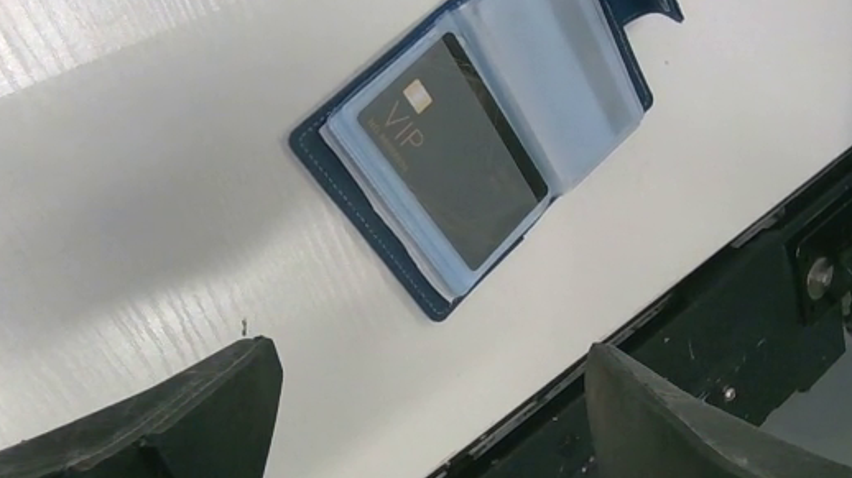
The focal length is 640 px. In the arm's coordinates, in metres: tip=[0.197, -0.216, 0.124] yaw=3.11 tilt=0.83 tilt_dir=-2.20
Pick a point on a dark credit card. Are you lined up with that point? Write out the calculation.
Dark credit card: at (436, 122)
Where the gripper would land if lowered straight down: (280, 261)
Offset right in the image ≈ 0.063 m
Offset up in the image ≈ 0.052 m
Image right, in the arm's axes = (cos(yaw), sin(yaw)) = (cos(3.11), sin(3.11)) = (-1.000, 0.032)
Image up, in the arm's axes = (-sin(yaw), cos(yaw)) = (-0.032, -1.000)
Move = offset right × image right + offset up × image up = 0.063 × (-1.000, 0.032) + 0.052 × (-0.032, -1.000) = (-0.065, -0.050) m
Goal = tip + move = (0.197, -0.216) + (-0.065, -0.050) = (0.132, -0.266) m
Length of the move = √((-0.065)² + (-0.050)²) = 0.082 m
Lined up (within 0.02 m)? 0.082 ≥ 0.02, so no
